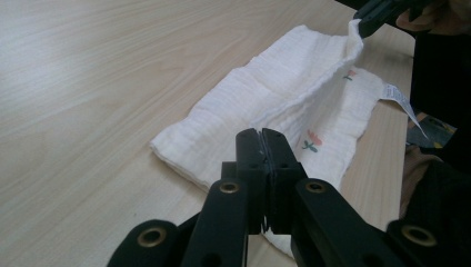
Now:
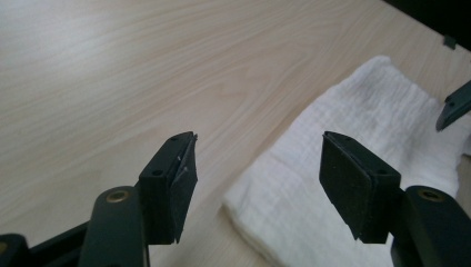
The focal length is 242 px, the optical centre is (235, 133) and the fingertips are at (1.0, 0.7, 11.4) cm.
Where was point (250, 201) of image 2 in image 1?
[172, 141]
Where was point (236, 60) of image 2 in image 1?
[173, 43]
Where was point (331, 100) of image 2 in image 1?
[252, 64]
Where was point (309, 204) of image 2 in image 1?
[229, 139]
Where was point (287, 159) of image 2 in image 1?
[209, 106]
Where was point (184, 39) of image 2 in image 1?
[126, 30]
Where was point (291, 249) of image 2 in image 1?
[209, 171]
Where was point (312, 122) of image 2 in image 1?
[234, 80]
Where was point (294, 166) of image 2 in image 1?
[216, 110]
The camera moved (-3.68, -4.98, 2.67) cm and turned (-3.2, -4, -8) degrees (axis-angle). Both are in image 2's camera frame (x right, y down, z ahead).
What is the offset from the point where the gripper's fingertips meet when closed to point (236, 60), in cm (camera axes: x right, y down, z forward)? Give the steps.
Match in image 1: (173, 43)
Lens distortion: small
Corrected for the turn = (173, 43) rotated by (3.2, 4, 8) degrees = (204, 22)
Shift in y = 22 - 60 = -38 px
Pixels from centre = 22 - 133 = -111 px
Depth = (focal length × move down - pixels from centre × move ahead) / shift = (242 × (-4.98) - (-111) × 2.67) / (-38) = (-1205.16 - (-296.37)) / (-38) = -908.79 / (-38) = 23.9 cm
Right of the camera = (x - centre x) × depth / focal length = (236 - 235) × 23.9 / 242 = 0.1 cm
Down from the camera = (y - centre y) × depth / focal length = (60 - 133) × 23.9 / 242 = -7.2 cm
From the fingertips = (right, down, depth) - fingertips = (0.1, -7.2, 23.9) - (1.0, 0.7, 11.4) = (-0.9, -7.9, 12.5) cm
Between the fingers? no
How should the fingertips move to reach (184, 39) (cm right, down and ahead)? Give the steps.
Match in image 1: (126, 30)
Lens distortion: small
Corrected for the turn = (126, 30) rotated by (3.2, 4, 8) degrees = (159, 4)
Shift in y = 4 - 39 = -35 px
Pixels from centre = 4 - 133 = -129 px
Depth = (focal length × move down - pixels from centre × move ahead) / shift = (242 × (-4.98) - (-129) × 2.67) / (-35) = (-1205.16 - (-344.43)) / (-35) = -860.73 / (-35) = 24.6 cm
Right of the camera = (x - centre x) × depth / focal length = (184 - 235) × 24.6 / 242 = -5.2 cm
Down from the camera = (y - centre y) × depth / focal length = (39 - 133) × 24.6 / 242 = -9.6 cm
From the fingertips = (right, down, depth) - fingertips = (-5.2, -9.6, 24.6) - (1.0, 0.7, 11.4) = (-6.2, -10.3, 13.2) cm
Between the fingers? no
